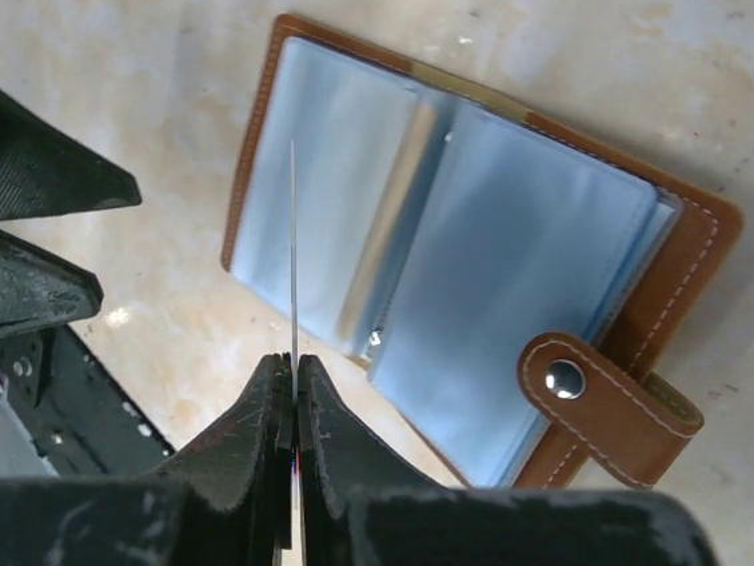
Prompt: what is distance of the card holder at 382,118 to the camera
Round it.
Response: About 18 cm

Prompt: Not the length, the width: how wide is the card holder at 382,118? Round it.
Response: About 10 cm

